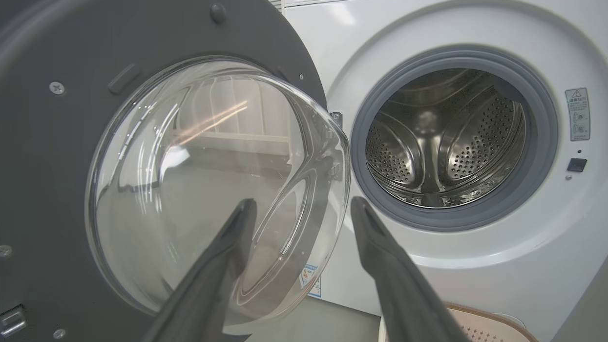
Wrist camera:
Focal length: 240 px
The estimated depth of pixel (550, 84) from the camera is 336 mm.
Of the pair pixel (120, 131) and pixel (456, 166), the one farther out is pixel (456, 166).
Compared with pixel (44, 176), pixel (418, 103) is farther from the lens by 554 mm.
In camera coordinates, pixel (419, 65) has a depth of 383 mm.
A string stretched from pixel (456, 166) to pixel (120, 131) would measure 803 mm.
From where the picture was taken, pixel (151, 239) is about 187 mm away.
